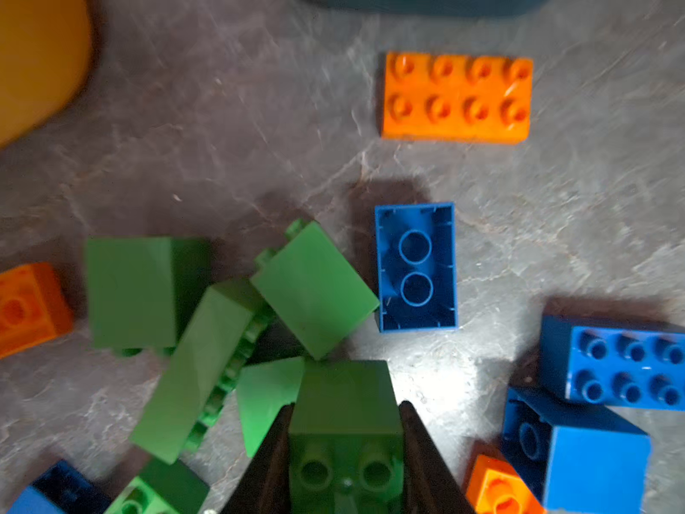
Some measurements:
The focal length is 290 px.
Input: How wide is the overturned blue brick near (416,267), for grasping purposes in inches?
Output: roughly 1.3 inches
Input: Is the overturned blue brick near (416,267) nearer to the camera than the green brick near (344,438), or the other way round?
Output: the green brick
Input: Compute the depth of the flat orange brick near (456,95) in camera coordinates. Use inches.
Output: roughly 4.9 inches
